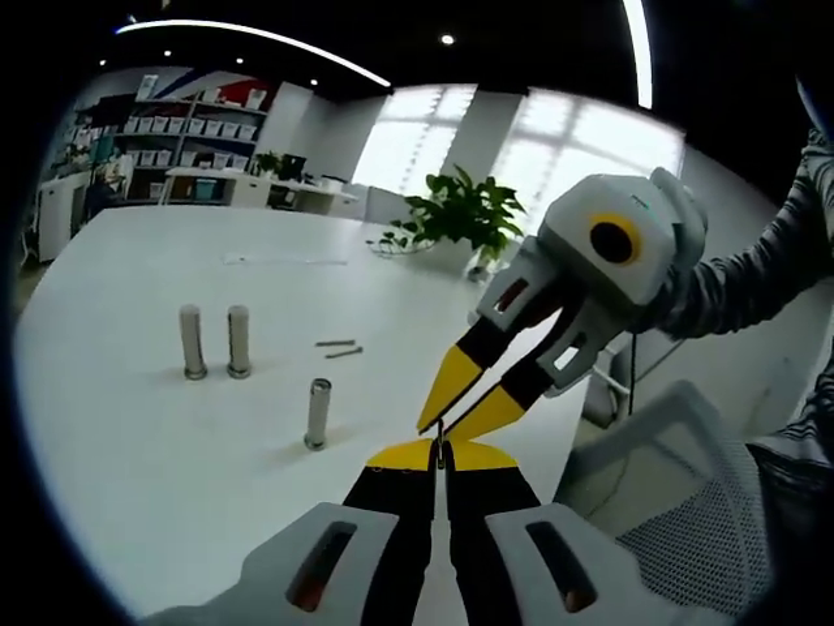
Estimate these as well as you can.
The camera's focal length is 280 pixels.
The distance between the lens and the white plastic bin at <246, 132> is 3013 mm.
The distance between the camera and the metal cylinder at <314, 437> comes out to 180 mm.
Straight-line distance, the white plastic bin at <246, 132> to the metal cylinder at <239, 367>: 5187 mm.
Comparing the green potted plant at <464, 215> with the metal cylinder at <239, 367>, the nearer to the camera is the metal cylinder.
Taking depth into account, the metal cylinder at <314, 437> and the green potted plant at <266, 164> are 3407 mm apart.
